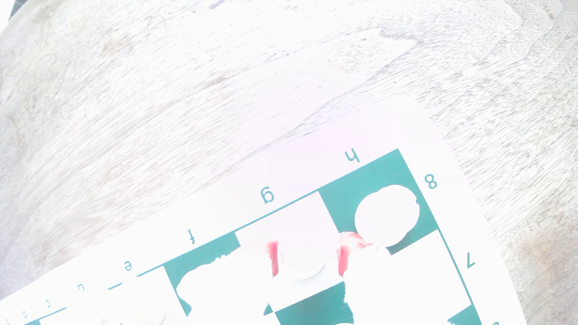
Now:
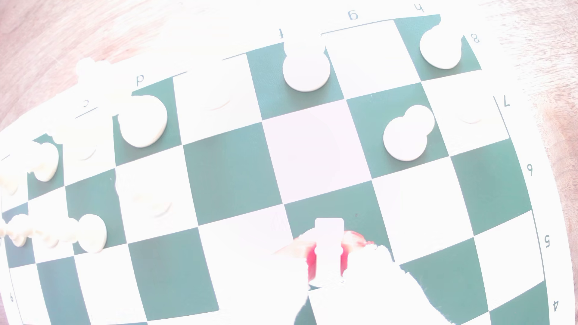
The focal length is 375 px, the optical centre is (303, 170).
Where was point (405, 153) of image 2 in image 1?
out of view
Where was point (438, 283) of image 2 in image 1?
out of view
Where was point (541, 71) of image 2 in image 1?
[521, 189]
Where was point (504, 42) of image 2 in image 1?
[472, 167]
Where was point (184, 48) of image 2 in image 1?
[106, 256]
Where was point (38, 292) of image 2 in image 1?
out of view
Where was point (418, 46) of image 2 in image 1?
[353, 222]
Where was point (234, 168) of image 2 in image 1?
out of view
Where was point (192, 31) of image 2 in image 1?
[107, 233]
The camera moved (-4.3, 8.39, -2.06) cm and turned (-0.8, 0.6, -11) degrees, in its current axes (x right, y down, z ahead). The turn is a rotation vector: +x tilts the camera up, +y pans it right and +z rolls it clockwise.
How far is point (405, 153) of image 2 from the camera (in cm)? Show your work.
Same point in image 1: out of view, so can't triangulate
Depth by eye ≈ 15.3 cm
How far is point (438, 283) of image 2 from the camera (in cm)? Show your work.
Same point in image 1: out of view, so can't triangulate
Depth by eye ≈ 14.2 cm
